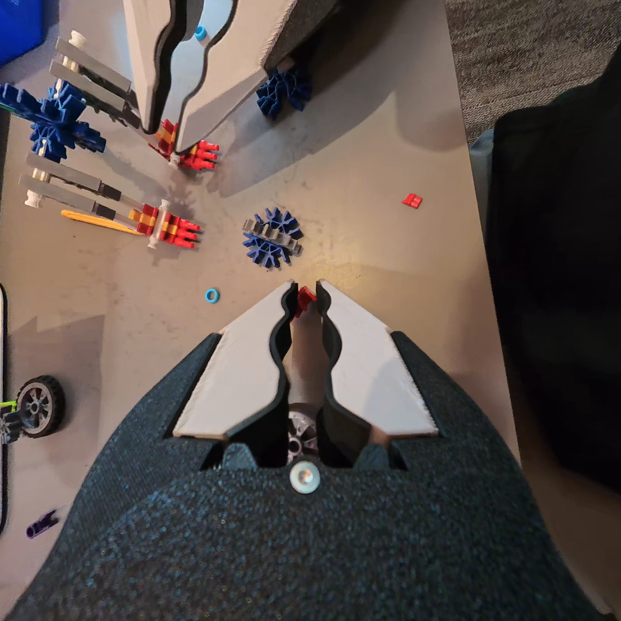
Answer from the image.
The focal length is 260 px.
Query: What's the distance from my viewpoint to pixel (236, 405)?
a: 7 cm b: 33 cm c: 3 cm d: 15 cm
Result: a
Query: Estimate the camera's range to pixel (428, 391).
a: 7 cm b: 4 cm
Result: a
Query: Pick the farther one: pixel (417, 445) or pixel (317, 79).
a: pixel (317, 79) b: pixel (417, 445)
Result: a
Query: is pixel (347, 458) nearer to camera compared to pixel (44, 309)
a: No b: Yes
Result: b
Query: Measure how far pixel (124, 370) and pixel (44, 309) are from each other.
a: 10 cm b: 5 cm c: 3 cm d: 20 cm
Result: a
